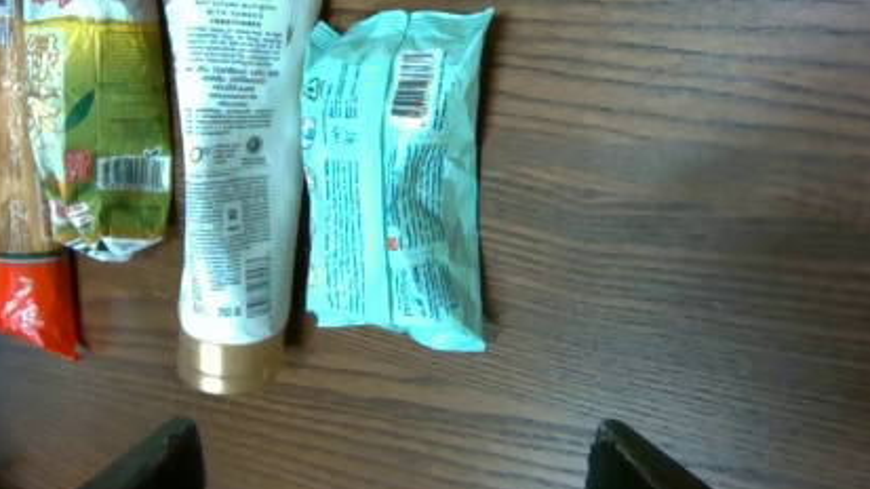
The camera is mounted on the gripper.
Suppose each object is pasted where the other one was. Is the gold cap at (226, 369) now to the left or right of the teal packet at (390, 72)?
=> right
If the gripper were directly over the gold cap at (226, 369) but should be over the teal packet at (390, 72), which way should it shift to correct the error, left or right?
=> right
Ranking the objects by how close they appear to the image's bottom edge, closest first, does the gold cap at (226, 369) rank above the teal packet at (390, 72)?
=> yes
